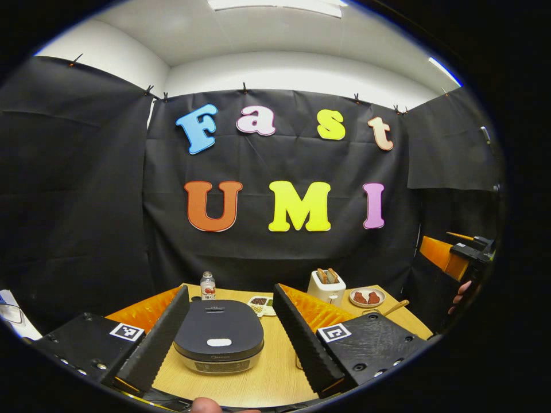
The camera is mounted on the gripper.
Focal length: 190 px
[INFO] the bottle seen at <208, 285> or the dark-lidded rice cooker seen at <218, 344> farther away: bottle
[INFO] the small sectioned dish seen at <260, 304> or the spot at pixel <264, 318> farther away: small sectioned dish seen at <260, 304>
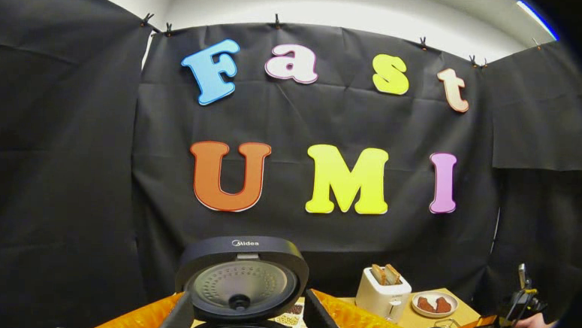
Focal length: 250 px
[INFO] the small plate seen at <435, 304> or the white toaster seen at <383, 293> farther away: small plate
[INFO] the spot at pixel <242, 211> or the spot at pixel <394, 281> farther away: spot at pixel <242, 211>
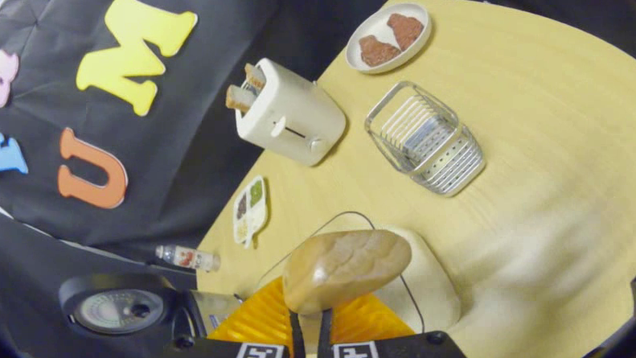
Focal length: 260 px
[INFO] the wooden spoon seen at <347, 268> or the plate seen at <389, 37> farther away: plate
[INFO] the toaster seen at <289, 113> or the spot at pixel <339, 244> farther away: toaster seen at <289, 113>
